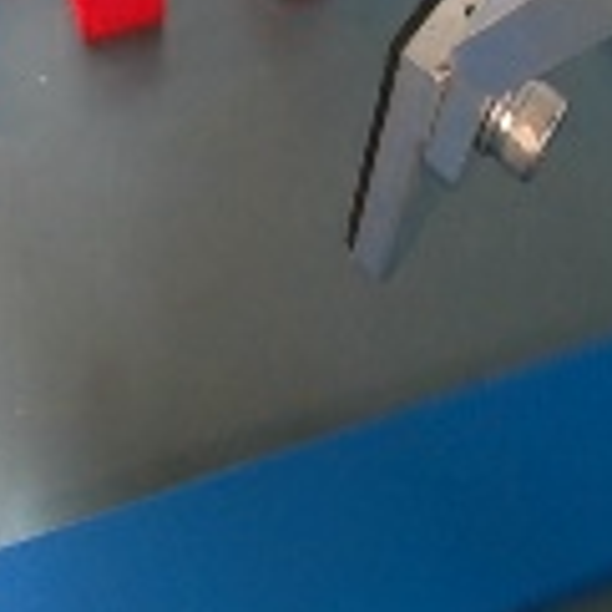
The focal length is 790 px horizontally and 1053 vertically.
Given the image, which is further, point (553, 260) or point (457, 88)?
point (553, 260)

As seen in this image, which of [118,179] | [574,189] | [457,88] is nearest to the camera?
[457,88]

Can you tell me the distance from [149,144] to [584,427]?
139mm

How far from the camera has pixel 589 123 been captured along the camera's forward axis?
0.287 metres

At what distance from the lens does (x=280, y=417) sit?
22.6 centimetres

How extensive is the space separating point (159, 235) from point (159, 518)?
86 mm

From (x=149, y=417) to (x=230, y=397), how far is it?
0.92 inches

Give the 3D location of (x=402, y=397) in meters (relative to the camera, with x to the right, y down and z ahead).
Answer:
(0.026, 0.019, 0.235)

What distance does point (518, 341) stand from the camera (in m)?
0.250

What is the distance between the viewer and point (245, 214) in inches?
9.77

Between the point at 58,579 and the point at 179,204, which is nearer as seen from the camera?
the point at 58,579

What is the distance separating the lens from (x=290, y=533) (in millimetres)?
176

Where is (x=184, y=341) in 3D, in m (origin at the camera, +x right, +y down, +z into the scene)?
(-0.035, 0.008, 0.229)

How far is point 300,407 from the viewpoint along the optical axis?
22.8 cm

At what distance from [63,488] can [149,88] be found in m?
0.107

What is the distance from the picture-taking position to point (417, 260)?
254mm

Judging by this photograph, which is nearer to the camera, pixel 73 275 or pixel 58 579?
pixel 58 579

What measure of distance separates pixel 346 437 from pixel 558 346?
9.2 cm

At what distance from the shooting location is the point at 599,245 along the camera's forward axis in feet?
0.879

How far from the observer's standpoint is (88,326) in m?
0.224

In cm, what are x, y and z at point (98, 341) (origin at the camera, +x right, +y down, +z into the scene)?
(-6.0, 0.8, 22.3)

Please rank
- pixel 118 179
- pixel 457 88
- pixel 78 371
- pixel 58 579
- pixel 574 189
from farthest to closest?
pixel 574 189, pixel 118 179, pixel 78 371, pixel 58 579, pixel 457 88

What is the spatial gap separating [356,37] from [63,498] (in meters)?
0.158
